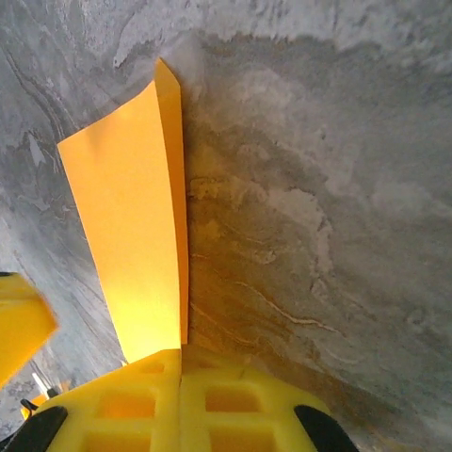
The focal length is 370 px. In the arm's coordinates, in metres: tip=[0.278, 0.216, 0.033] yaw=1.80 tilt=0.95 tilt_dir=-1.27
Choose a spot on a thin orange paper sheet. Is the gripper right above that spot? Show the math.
Thin orange paper sheet: pixel (123, 162)
Going straight down, the gripper lands at: (235, 332)
Gap right in the picture: about -0.047 m
Gap up in the picture: about 0.039 m
Picture right, in the arm's axes = (cos(yaw), sin(yaw)) = (cos(1.80), sin(1.80)) = (-0.227, 0.974)
Picture up, in the arm's axes = (-sin(yaw), cos(yaw)) = (-0.974, -0.227)
Move = gap right * picture right + gap up * picture up = -0.047 * (-0.227, 0.974) + 0.039 * (-0.974, -0.227) = (-0.027, -0.055) m
Goal = tip + move = (0.278, 0.216) + (-0.027, -0.055) = (0.251, 0.161) m
Distance to move = sqrt((-0.027)^2 + (-0.055)^2) = 0.061 m
Lined up (within 0.02 m)? 0.061 >= 0.02, so no
